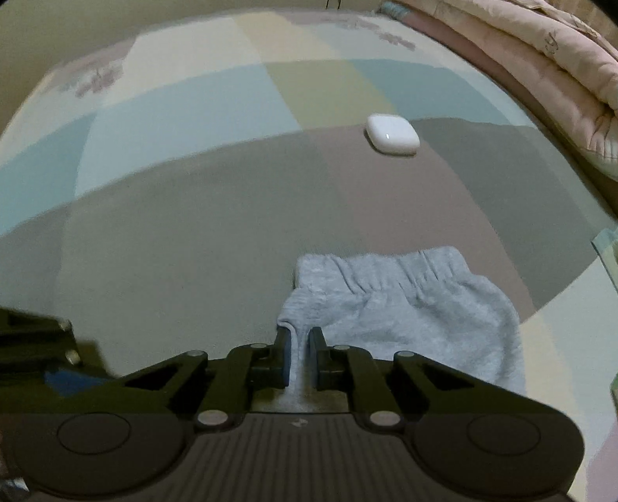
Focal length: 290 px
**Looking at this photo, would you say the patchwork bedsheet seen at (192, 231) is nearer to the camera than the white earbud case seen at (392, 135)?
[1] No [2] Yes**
2

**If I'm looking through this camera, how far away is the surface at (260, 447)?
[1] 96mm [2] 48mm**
2

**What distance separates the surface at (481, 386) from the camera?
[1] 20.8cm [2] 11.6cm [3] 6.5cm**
3

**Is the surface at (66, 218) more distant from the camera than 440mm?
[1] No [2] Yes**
1

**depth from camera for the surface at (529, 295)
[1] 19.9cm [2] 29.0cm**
1

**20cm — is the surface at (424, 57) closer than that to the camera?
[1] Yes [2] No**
2

